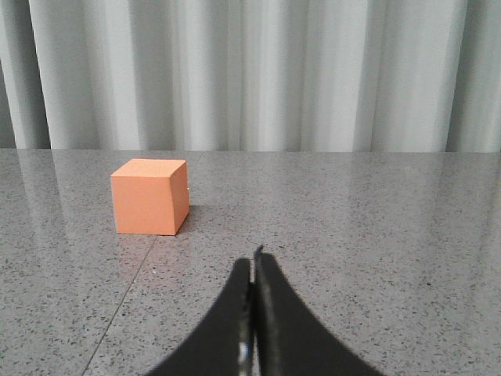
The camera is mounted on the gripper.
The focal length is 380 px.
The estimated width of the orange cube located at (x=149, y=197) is 3.2 in.
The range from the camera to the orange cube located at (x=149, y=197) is 14.9 in.
